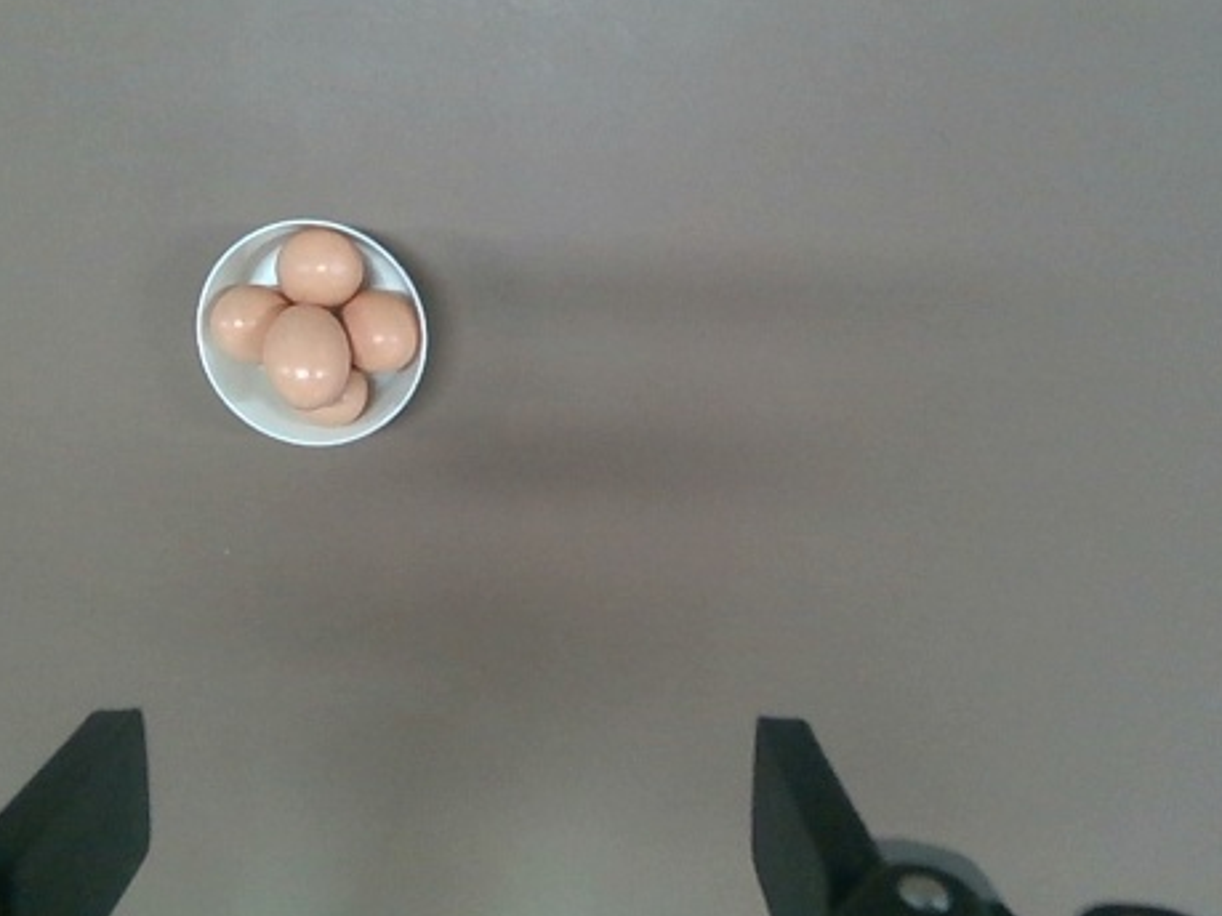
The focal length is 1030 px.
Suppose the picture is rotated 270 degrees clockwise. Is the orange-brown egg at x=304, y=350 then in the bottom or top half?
Bottom

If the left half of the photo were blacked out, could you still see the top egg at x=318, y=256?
No

